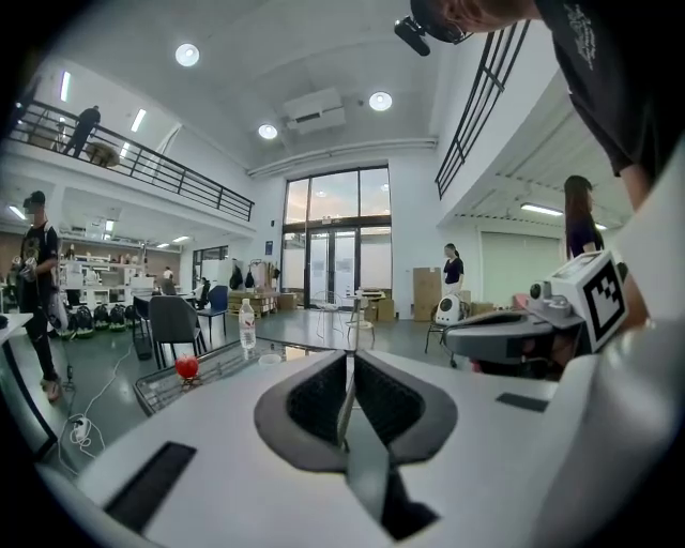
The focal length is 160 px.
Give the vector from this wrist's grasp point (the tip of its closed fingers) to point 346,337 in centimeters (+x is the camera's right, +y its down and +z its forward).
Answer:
(2.5, 105.3, 251.8)

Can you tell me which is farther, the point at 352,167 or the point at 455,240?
the point at 352,167

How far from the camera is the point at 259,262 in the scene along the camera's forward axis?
4.61 meters

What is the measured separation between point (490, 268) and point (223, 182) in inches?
313.20

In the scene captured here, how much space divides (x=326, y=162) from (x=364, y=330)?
495.6cm

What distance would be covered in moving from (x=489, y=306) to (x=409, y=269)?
2.10 m

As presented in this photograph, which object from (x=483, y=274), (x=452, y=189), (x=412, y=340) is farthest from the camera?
(x=483, y=274)

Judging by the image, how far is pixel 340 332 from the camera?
2.86 metres

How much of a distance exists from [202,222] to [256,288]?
89.02 inches

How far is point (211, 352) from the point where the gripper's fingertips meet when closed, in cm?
77.2

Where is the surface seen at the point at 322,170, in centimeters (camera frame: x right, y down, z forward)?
(-71.8, -339.9, 481.4)

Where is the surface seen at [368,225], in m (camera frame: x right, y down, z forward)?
(0.688, -1.343, 4.417)

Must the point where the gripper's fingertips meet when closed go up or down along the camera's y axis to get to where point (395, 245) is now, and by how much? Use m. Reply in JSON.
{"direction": "up", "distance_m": 0.749}

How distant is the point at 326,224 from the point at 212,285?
16.020 ft

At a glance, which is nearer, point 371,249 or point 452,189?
point 452,189

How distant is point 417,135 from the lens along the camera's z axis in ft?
11.66

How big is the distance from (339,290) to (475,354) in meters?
4.49

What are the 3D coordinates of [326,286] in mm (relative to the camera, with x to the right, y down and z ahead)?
(-508, 398, 4688)

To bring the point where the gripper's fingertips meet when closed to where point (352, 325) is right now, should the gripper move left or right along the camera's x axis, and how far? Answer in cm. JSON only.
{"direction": "right", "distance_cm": 11.7}

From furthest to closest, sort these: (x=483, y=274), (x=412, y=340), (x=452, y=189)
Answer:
1. (x=483, y=274)
2. (x=452, y=189)
3. (x=412, y=340)

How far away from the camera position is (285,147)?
4.55 metres

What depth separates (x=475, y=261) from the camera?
342.9 centimetres

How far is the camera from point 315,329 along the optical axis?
9.951 feet

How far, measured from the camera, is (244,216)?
486.2cm

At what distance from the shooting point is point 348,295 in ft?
7.65

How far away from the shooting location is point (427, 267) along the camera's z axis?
3747mm

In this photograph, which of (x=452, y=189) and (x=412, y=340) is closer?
(x=412, y=340)
